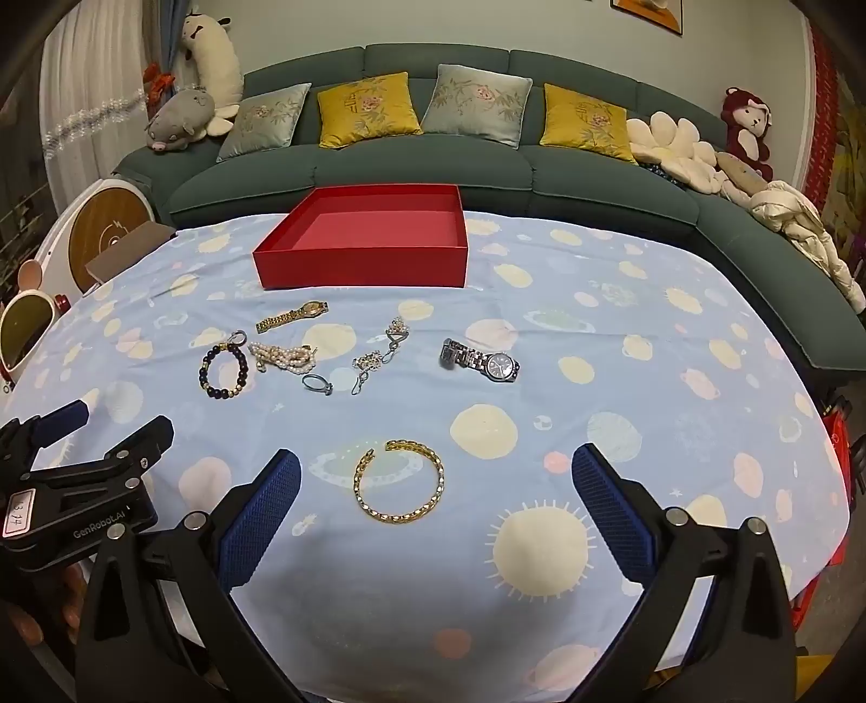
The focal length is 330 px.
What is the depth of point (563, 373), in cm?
26.6
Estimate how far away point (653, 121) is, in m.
1.052
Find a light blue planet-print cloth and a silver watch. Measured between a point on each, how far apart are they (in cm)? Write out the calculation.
Light blue planet-print cloth: at (500, 596), depth ≈ 14.5 cm
Silver watch: at (497, 364), depth ≈ 27.3 cm
Offset across the image ≈ 12.6 cm
Depth offset = 27.3 - 14.5 = 12.8 cm
Total distance = √(offset across the image² + depth offset²) = √(12.6² + 12.8²) = 18.0 cm
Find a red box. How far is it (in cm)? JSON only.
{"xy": [401, 233], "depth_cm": 45.5}
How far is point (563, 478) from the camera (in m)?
0.198
